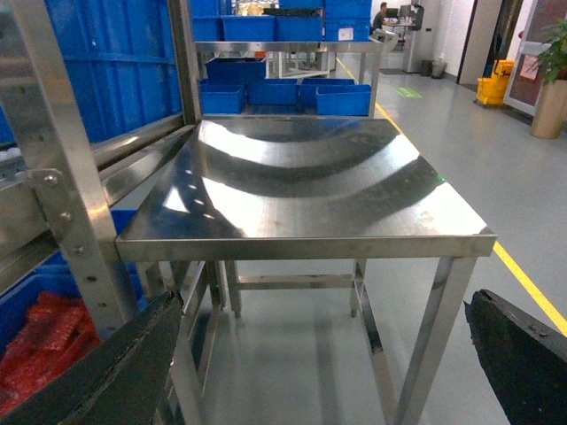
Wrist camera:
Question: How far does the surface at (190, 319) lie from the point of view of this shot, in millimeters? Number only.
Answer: 1110

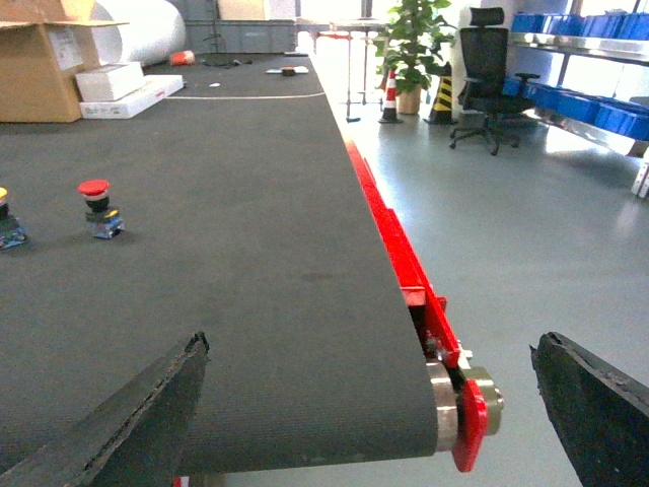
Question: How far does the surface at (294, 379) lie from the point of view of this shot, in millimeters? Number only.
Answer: 376

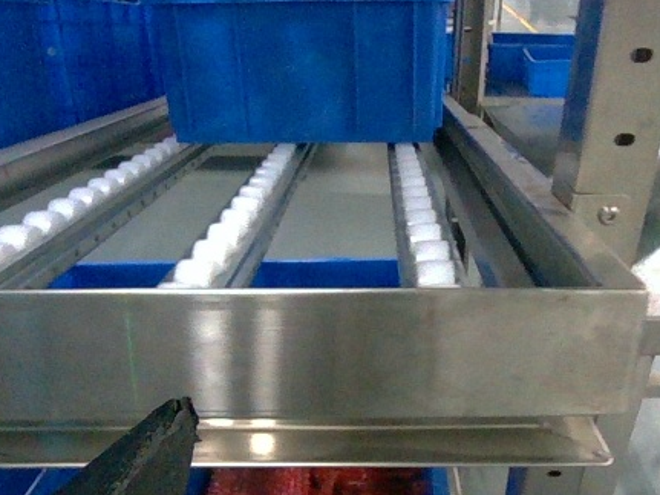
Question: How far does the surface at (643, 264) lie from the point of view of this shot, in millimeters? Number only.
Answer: 540

